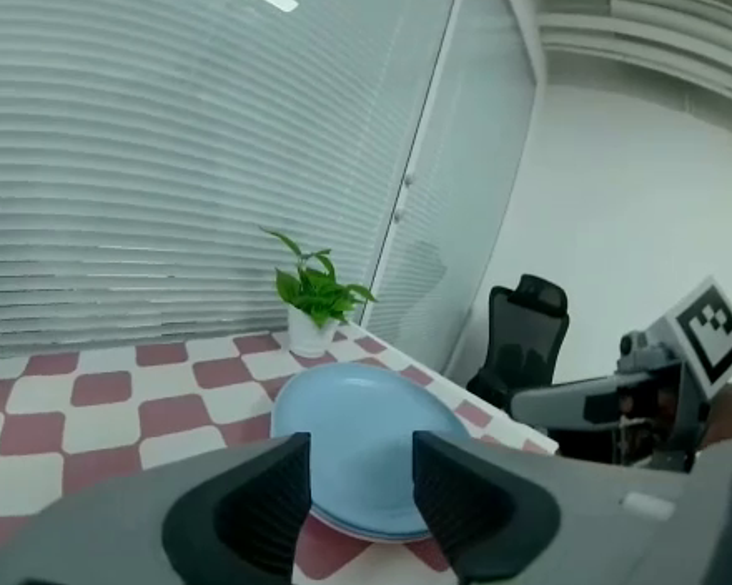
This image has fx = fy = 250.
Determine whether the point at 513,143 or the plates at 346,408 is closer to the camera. the plates at 346,408
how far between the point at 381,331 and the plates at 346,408 58.2 cm
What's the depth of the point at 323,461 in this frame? 23.8 cm
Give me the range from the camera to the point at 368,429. 30.5 cm
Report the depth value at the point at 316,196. 54.4 cm
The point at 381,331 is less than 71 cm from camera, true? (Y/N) N
